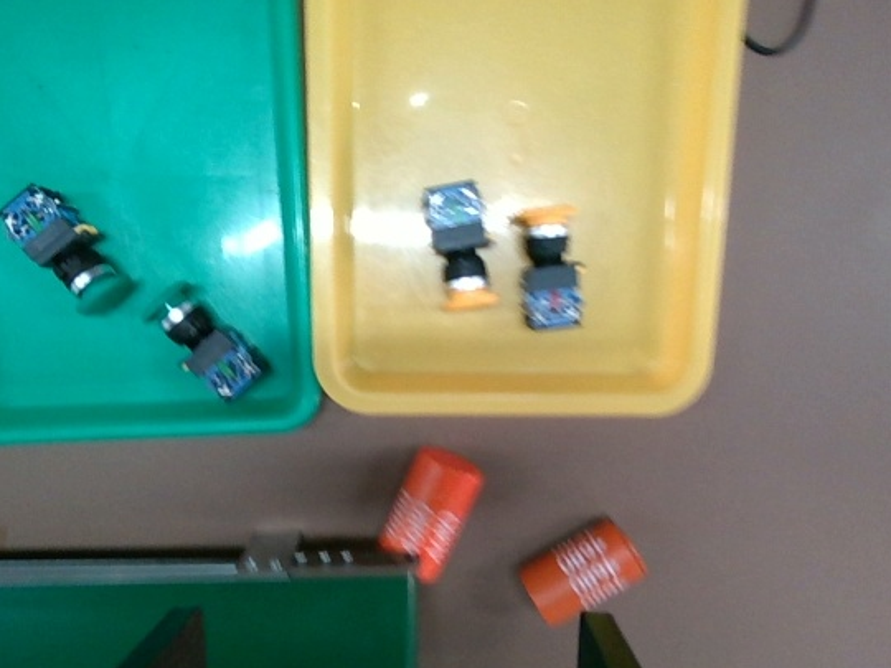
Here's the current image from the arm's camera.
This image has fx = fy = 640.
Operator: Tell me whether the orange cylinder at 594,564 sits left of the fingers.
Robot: no
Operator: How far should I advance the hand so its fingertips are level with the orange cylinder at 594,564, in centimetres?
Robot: 27.3 centimetres
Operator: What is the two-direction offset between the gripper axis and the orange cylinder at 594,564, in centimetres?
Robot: right: 12.2 centimetres, down: 9.2 centimetres
